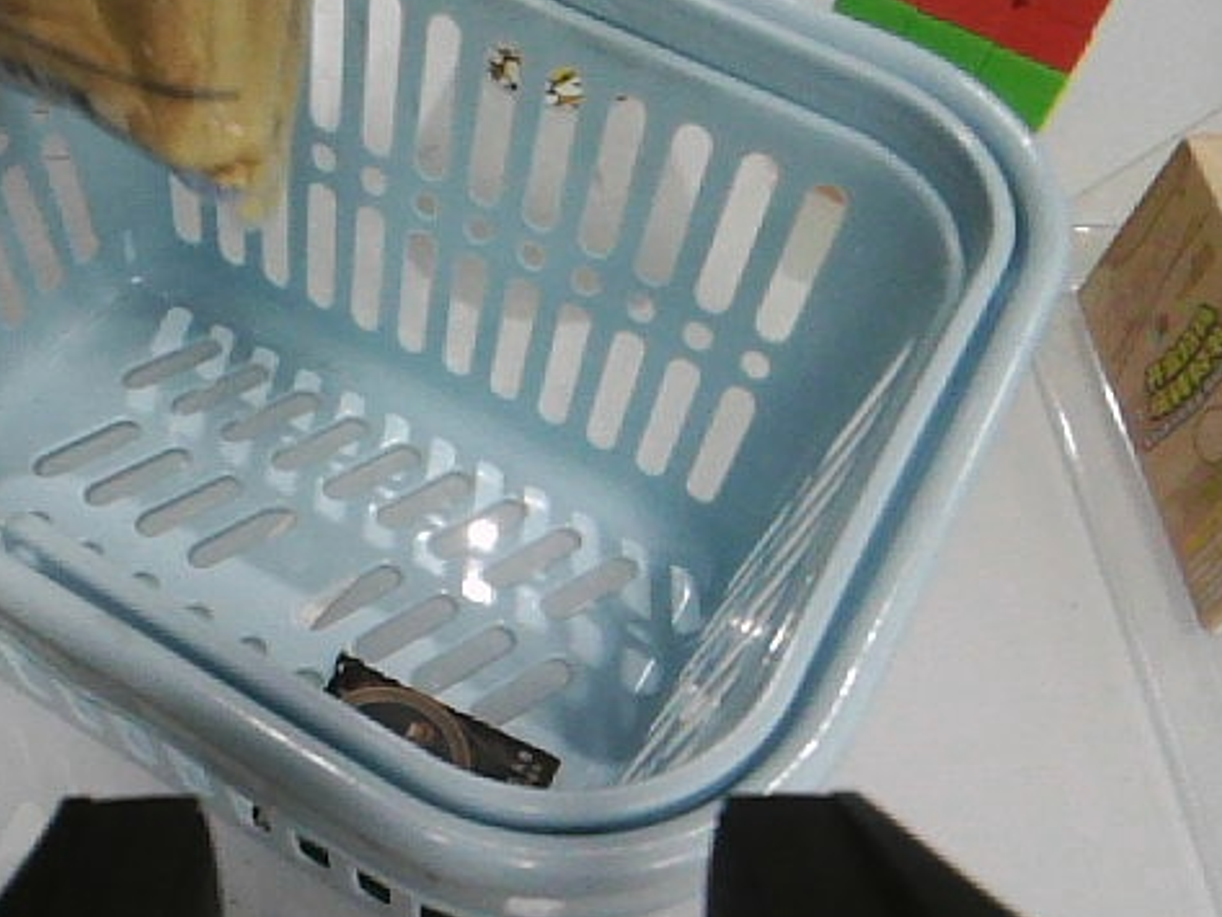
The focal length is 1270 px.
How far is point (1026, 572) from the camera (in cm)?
45.1
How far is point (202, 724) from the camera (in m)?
0.204
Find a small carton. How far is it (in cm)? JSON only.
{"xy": [1174, 300], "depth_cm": 45.1}
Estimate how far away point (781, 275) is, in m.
0.355
